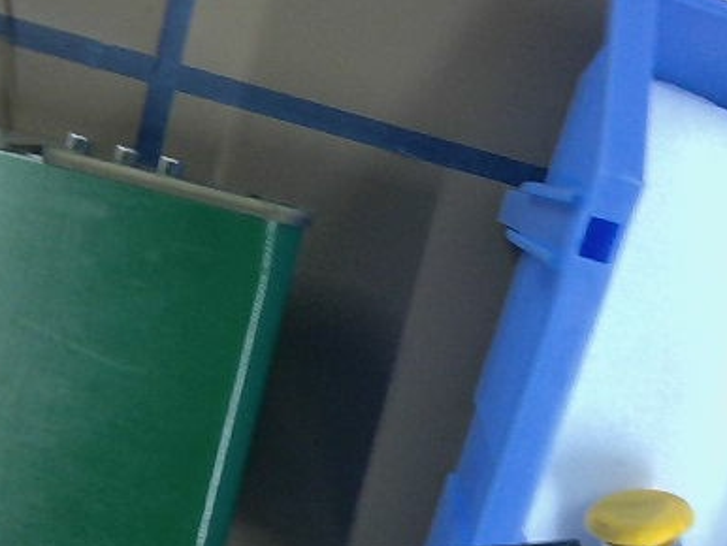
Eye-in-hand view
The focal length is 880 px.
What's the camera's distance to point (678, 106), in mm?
310 mm.
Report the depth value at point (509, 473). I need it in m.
0.216 m.
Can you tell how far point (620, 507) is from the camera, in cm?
31.4 cm.
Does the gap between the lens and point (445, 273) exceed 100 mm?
Yes.
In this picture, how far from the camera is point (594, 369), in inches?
12.8 in.
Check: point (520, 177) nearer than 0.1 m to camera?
No.
